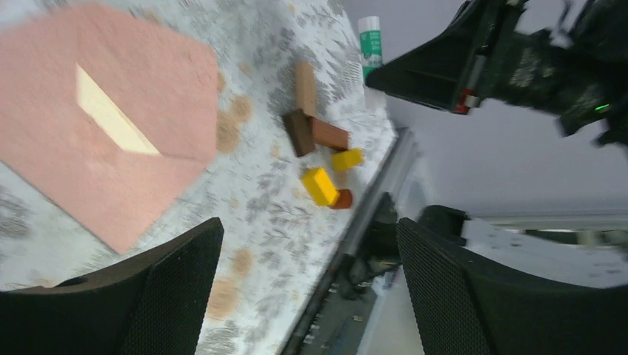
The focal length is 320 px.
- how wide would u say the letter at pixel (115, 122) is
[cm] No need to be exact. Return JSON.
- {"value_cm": 2}
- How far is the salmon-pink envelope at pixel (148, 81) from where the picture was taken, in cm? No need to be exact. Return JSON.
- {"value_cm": 28}
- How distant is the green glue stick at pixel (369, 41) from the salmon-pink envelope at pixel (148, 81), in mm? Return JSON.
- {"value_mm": 200}
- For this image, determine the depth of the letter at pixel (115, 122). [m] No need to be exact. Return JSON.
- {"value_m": 0.26}
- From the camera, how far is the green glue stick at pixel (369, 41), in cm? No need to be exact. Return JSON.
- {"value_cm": 28}
